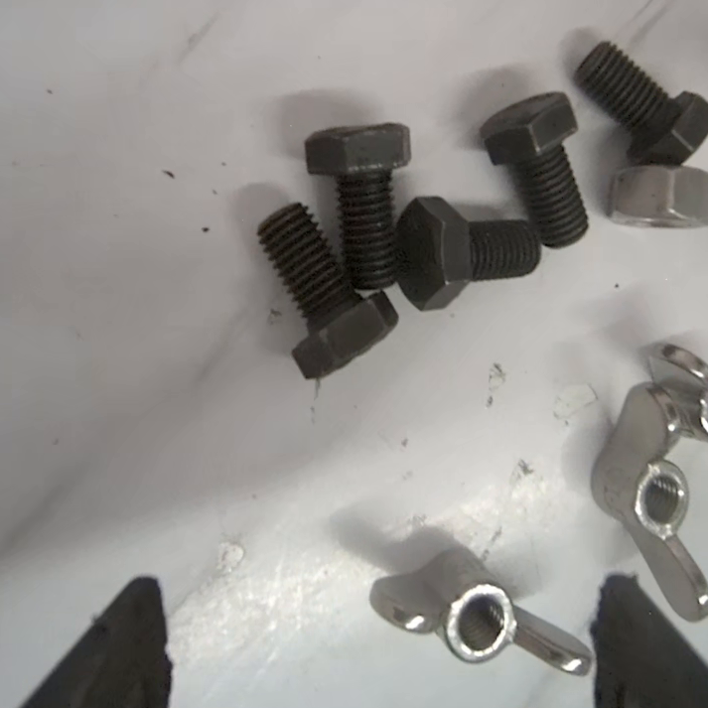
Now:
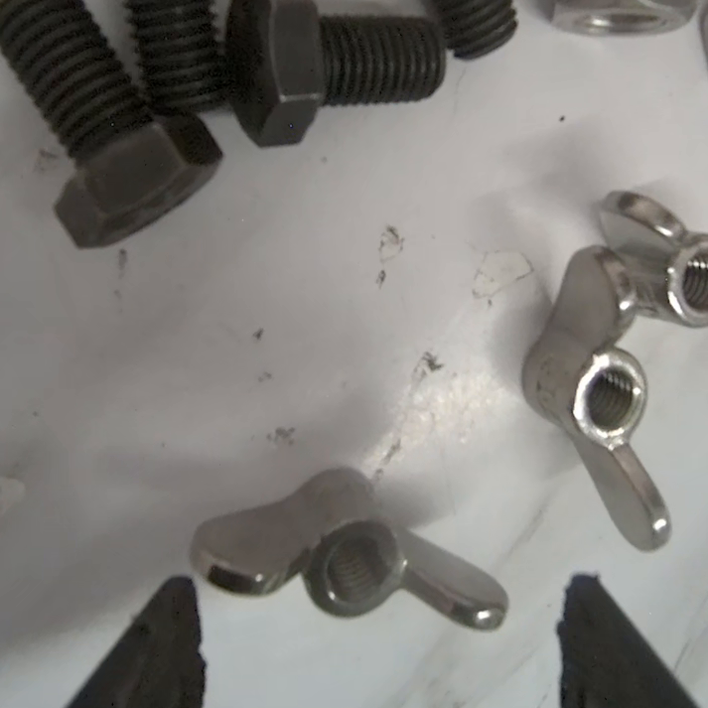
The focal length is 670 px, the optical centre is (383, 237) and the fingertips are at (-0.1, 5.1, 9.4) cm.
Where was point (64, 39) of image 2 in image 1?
[309, 244]
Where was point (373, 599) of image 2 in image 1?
[492, 650]
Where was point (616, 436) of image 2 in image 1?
[667, 529]
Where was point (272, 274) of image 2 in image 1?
[415, 398]
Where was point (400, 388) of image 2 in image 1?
[502, 487]
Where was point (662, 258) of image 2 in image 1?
[696, 392]
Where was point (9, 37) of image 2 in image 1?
[275, 242]
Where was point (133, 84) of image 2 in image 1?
[341, 269]
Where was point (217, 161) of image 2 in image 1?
[397, 321]
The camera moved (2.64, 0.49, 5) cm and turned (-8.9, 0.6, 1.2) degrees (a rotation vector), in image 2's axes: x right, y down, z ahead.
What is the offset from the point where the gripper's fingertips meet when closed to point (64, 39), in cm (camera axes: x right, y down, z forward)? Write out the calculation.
Same point in image 1: (309, 244)
Lens distortion: small
With the camera's turn undone = (309, 244) rotated by (8.9, -0.6, -1.2) degrees = (300, 141)
Disparity in x = 300 - 64 = 236 px
Pixels from centre = 300 - 383 = -83 px
Depth = (focal length * move right - pixels from centre * move ahead) / disparity = (670 * 2.64 - (-83) * 5) / 236 = (1768.8 - (-415)) / 236 = 2183.8 / 236 = 9.3 cm
Right of the camera = (x - centre x) * depth / focal length = (64 - 383) * 9.3 / 670 = -4.4 cm
Down from the camera = (y - centre y) * depth / focal length = (39 - 237) * 9.3 / 670 = -2.7 cm
Offset = (right, down, depth) - fingertips = (-4.4, -2.7, 9.3) - (-0.1, 5.1, 9.4) = (-4.3, -7.8, -0.1) cm
Is that point where the fingertips would close? no
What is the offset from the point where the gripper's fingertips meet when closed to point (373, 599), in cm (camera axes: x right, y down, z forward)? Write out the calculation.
Same point in image 1: (492, 650)
Lens distortion: small
With the camera's turn undone = (492, 650) rotated by (8.9, -0.6, -1.2) degrees = (484, 515)
Disparity in x = 484 - 373 = 111 px
Pixels from centre = 484 - 383 = 101 px
Depth = (focal length * move right - pixels from centre * move ahead) / disparity = (670 * 2.64 - 101 * 5) / 111 = (1768.8 - 505) / 111 = 1263.8 / 111 = 11.4 cm
Right of the camera ~ -0.2 cm
Down from the camera ~ 5.8 cm
Offset = (right, down, depth) - fingertips = (-0.2, 5.8, 11.4) - (-0.1, 5.1, 9.4) = (-0.1, 0.7, 2.0) cm
Is that point where the fingertips would close? maybe
